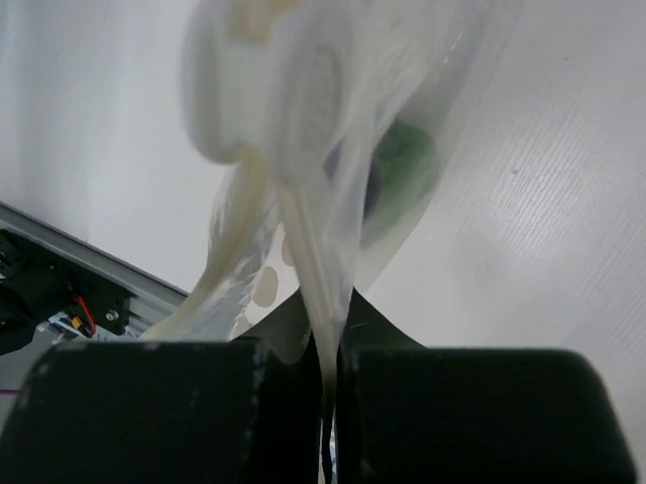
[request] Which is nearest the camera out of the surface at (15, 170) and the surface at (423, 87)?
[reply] surface at (423, 87)
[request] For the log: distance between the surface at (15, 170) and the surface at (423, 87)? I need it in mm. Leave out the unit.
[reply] 465
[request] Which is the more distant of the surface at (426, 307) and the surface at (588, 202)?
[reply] surface at (426, 307)
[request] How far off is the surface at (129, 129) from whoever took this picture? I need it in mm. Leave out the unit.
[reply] 396
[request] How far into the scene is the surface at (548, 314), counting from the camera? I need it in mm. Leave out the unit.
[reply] 331
